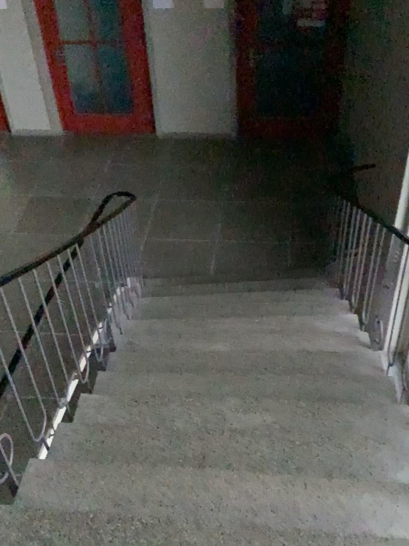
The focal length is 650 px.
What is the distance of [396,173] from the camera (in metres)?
4.89

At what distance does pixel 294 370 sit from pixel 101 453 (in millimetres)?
1358

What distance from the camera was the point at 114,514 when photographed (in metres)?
2.29

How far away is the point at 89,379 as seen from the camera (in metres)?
3.52

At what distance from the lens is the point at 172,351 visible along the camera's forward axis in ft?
13.0

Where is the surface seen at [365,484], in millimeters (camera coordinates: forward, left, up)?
(2511, -631, -826)

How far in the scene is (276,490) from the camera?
2.47 metres

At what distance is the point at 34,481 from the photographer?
251cm

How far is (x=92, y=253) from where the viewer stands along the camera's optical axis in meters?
3.77

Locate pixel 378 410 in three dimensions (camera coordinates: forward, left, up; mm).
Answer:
(3190, -861, -681)

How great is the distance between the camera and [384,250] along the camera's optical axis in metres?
3.83

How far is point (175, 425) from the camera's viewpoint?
301 cm

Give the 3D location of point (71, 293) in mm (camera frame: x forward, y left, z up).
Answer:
(3263, 665, -103)

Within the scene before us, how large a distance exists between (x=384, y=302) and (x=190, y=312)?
56.6 inches
